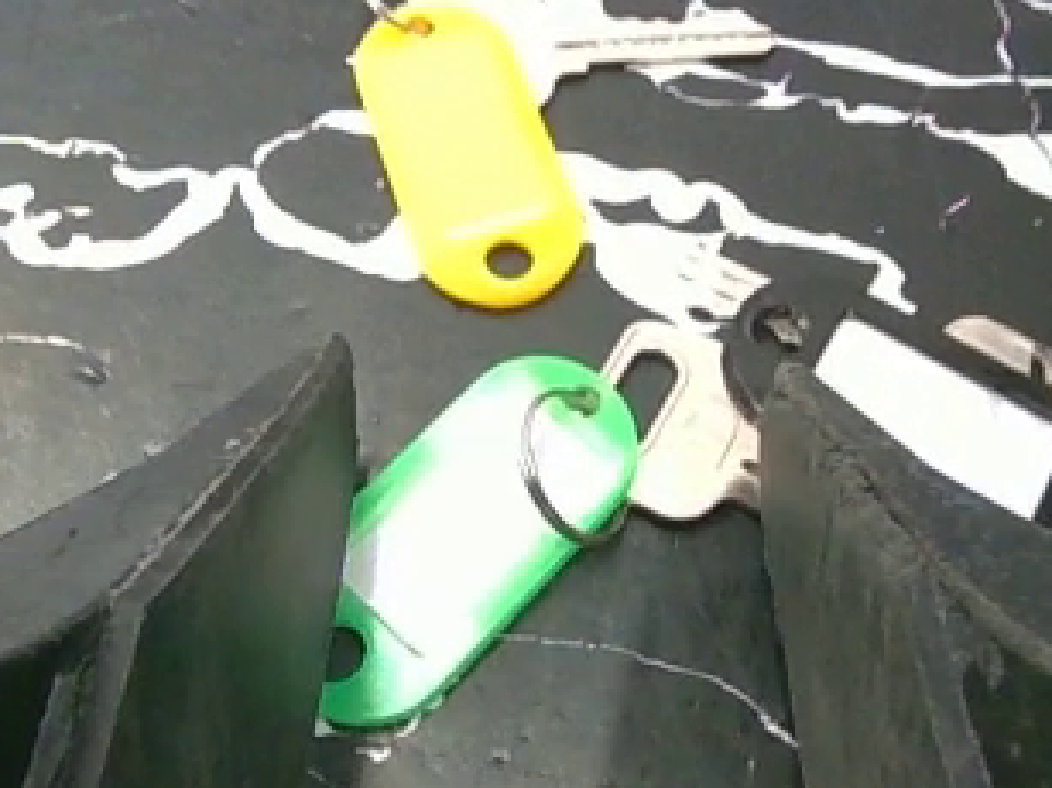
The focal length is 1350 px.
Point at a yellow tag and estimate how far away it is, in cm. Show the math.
Pixel: (464, 145)
Endpoints: (393, 187), (542, 125)
Span in pixels = sqrt((542 - 393)^2 + (187 - 125)^2) = 161 px
Real span: about 2.2 cm
Distance = focal length * real span / span in pixels = 1350 * 2.2 / 161 = 18.4 cm
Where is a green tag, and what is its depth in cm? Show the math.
Pixel: (450, 539)
Endpoints: (386, 471), (525, 608)
Span in pixels = sqrt((525 - 386)^2 + (608 - 471)^2) = 195 px
Real span: about 2.2 cm
Distance = focal length * real span / span in pixels = 1350 * 2.2 / 195 = 15.2 cm
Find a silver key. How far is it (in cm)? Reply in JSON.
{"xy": [700, 443], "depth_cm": 15.9}
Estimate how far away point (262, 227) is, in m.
0.174
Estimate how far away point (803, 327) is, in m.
0.168
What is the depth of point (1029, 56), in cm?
20.1
